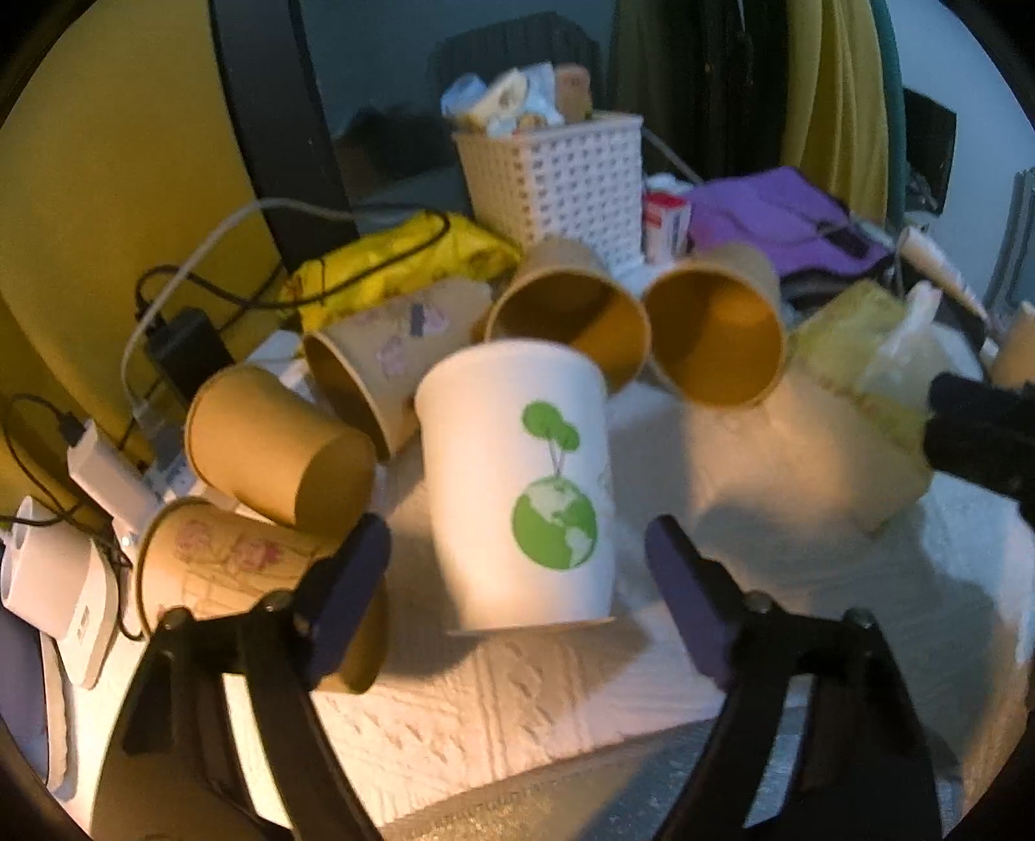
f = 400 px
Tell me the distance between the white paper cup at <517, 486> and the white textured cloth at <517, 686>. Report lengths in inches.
3.0

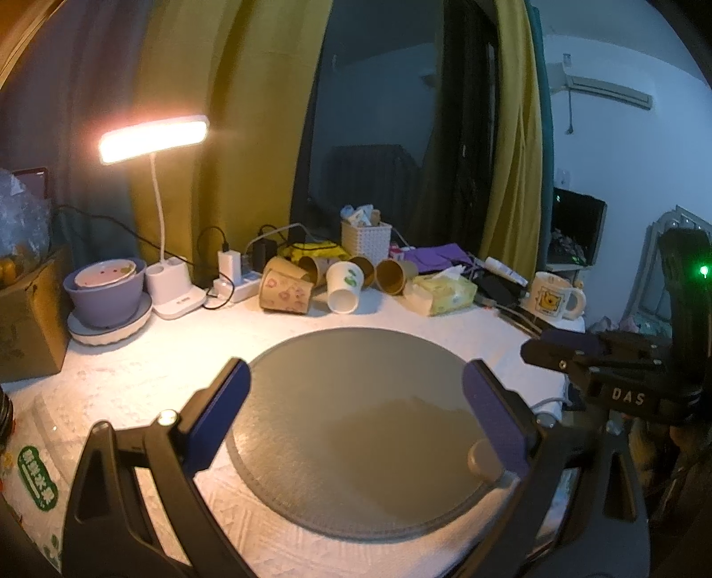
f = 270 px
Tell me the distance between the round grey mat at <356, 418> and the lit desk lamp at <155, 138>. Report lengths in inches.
16.3

